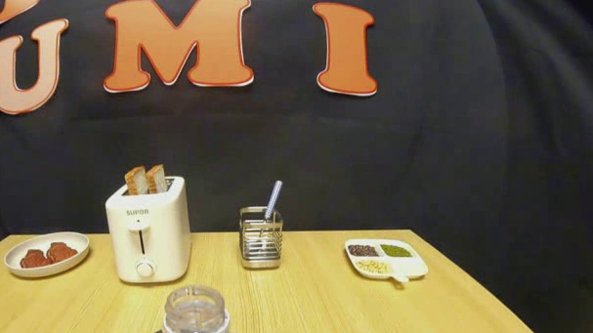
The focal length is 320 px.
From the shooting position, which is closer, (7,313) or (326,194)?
(7,313)

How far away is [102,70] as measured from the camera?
0.659 metres

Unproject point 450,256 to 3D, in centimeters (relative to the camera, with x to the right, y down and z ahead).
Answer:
(46.8, 25.8, 83.5)

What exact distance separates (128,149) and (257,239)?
1.337ft

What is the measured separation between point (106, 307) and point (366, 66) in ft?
2.580

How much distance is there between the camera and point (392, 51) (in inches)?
29.73

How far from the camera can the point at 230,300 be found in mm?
419

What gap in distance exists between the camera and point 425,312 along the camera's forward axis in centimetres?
40.9

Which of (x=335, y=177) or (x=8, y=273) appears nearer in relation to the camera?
(x=8, y=273)

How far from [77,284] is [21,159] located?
20.97 inches

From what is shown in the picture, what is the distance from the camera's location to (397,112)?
0.770m

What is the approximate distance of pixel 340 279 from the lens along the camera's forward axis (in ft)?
1.634

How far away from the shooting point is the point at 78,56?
2.117 feet

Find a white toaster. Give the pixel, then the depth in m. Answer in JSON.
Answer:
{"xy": [148, 229], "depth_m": 0.426}

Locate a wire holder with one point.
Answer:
[260,236]

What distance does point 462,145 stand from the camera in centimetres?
80.3

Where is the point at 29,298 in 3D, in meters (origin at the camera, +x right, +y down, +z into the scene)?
(-0.429, 0.224, 0.343)

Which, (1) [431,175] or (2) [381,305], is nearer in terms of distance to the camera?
(2) [381,305]

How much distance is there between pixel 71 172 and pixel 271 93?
21.34 inches
